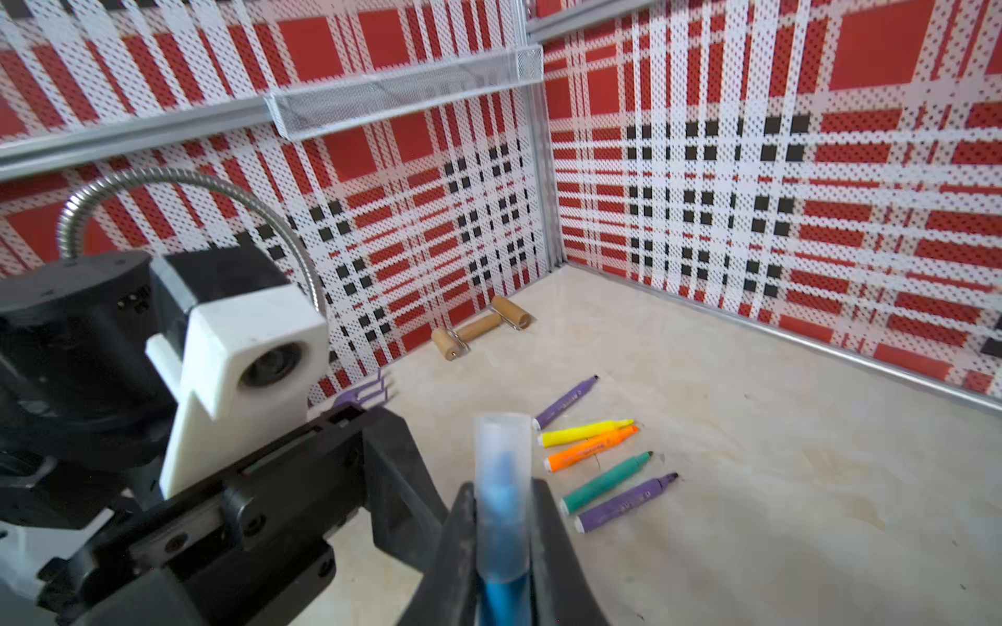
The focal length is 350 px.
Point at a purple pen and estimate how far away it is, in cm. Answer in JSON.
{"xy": [652, 488], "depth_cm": 37.0}
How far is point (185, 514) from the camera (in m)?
0.125
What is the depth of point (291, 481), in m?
0.139
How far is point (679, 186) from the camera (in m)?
0.604
